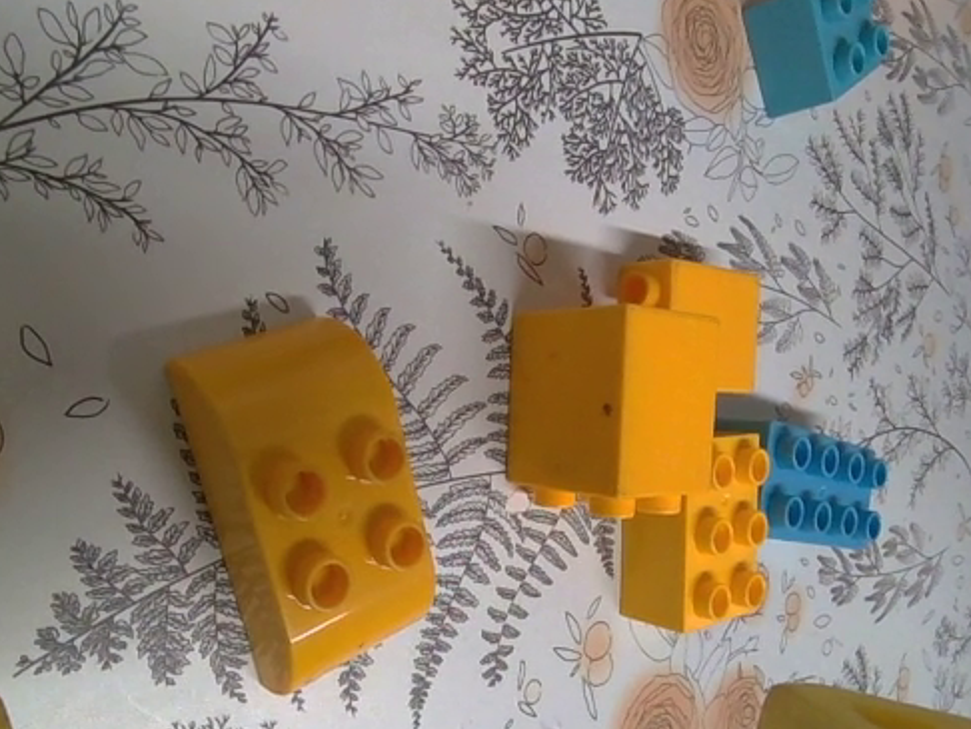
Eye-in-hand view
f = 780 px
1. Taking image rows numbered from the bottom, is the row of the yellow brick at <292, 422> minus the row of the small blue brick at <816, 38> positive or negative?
Negative.
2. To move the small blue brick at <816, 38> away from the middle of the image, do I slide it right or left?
Right.
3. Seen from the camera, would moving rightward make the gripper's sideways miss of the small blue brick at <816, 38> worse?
No.
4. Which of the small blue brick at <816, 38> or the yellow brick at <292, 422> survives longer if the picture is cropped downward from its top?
The yellow brick.
